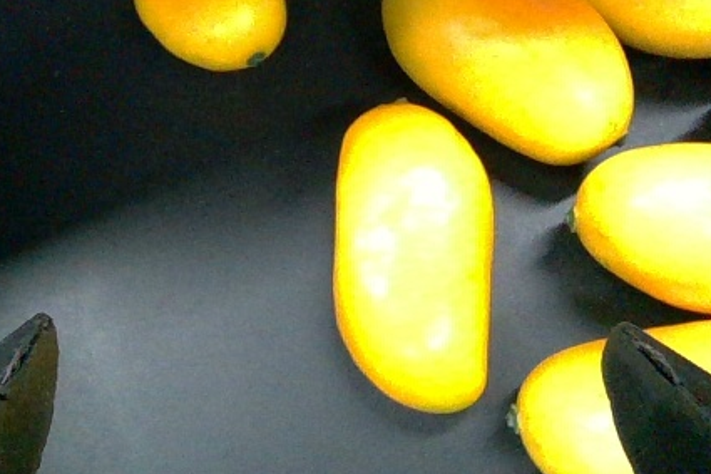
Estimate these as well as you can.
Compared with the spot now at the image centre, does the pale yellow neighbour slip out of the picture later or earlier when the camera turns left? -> earlier
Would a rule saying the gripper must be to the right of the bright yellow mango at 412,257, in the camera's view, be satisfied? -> no
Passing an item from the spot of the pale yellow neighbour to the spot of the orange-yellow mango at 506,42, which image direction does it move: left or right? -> left
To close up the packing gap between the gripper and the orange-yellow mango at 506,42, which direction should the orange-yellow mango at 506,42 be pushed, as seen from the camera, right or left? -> left
